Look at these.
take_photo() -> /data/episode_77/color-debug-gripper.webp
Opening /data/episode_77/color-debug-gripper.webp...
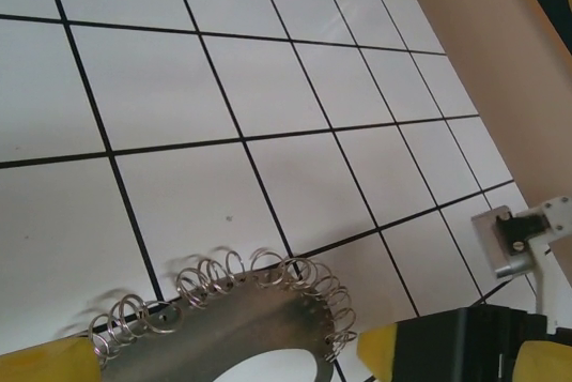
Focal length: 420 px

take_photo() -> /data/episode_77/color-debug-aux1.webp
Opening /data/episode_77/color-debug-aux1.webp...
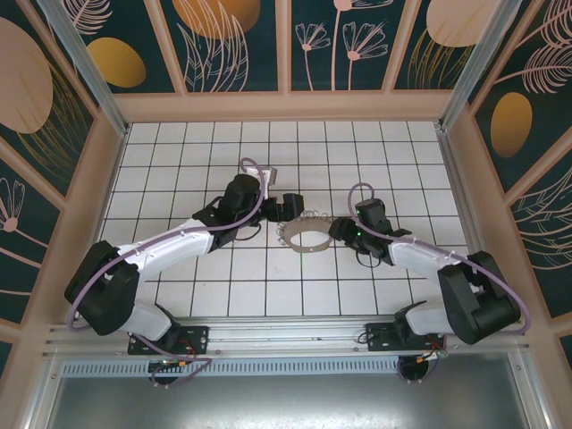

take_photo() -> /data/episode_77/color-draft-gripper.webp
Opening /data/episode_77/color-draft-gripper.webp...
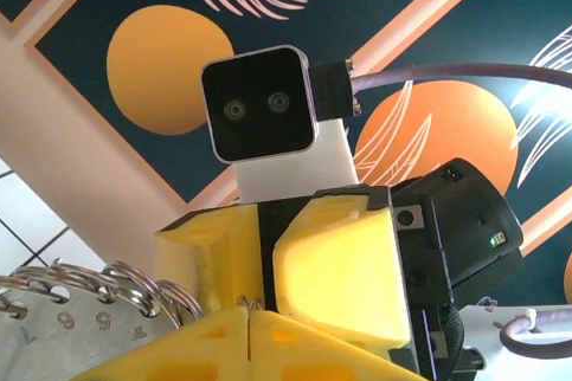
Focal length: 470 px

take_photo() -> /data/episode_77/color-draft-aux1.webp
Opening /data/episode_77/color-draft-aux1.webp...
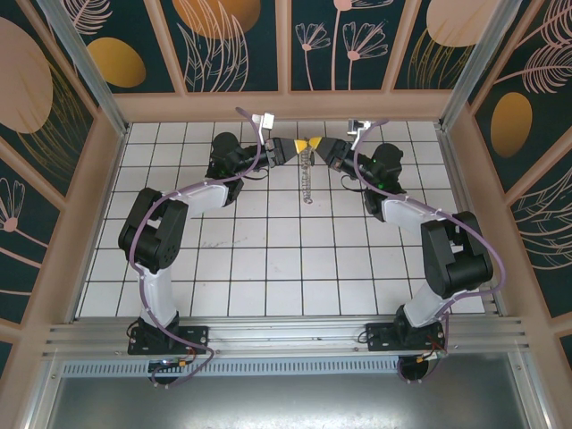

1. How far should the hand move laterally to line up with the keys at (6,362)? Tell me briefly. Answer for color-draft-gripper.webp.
About 2.2 inches to the left, I think.
